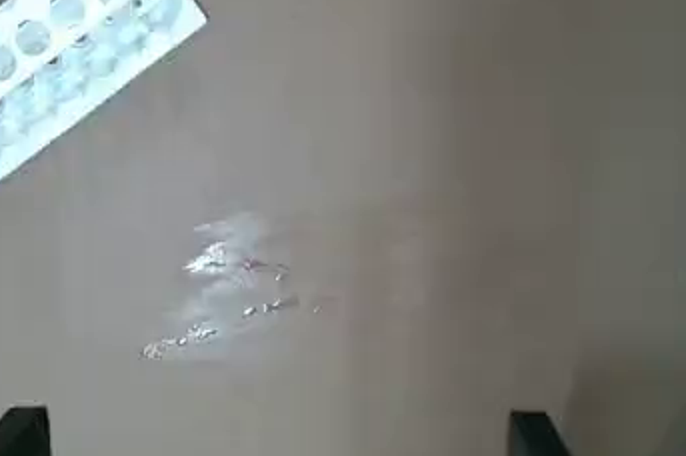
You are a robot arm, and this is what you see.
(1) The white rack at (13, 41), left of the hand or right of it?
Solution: Left.
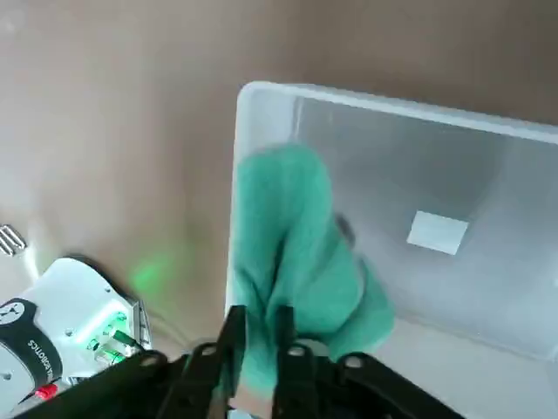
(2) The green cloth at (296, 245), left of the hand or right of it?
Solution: Right.
